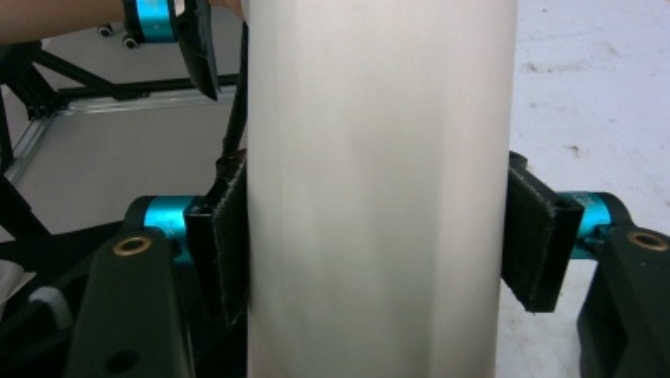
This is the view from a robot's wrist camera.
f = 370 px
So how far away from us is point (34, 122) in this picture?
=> 139.9 cm
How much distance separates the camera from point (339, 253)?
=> 6.2 cm
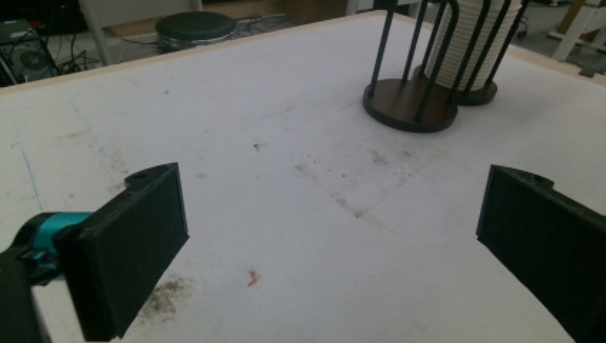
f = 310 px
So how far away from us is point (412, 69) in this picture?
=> 45.7 cm
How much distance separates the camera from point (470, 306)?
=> 18.9 cm
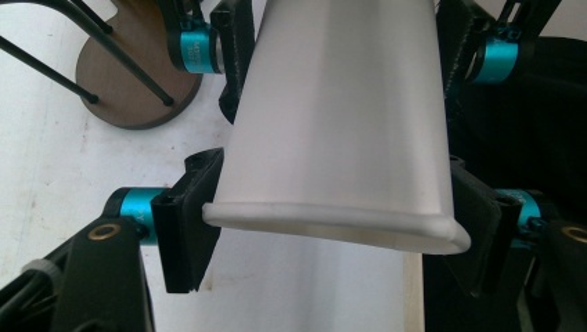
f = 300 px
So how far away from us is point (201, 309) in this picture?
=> 21.9 cm
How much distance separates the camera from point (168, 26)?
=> 8.7 cm
